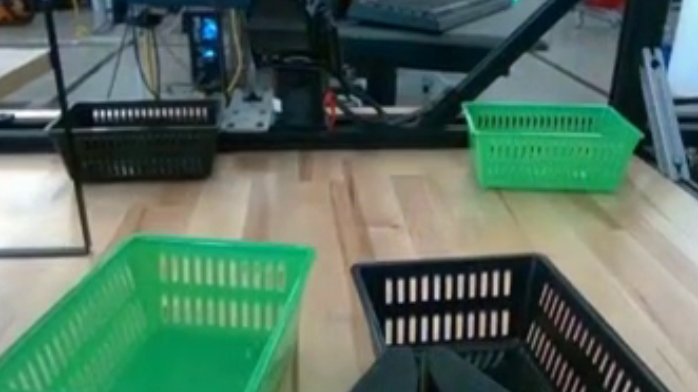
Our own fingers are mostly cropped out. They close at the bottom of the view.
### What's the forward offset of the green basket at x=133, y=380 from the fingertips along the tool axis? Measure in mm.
278

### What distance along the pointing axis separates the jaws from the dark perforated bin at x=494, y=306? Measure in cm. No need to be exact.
32

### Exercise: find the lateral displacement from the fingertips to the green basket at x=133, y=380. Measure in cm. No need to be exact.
left 15

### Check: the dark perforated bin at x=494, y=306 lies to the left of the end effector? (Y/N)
N.

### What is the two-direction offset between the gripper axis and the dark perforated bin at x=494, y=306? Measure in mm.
right 78, then down 128

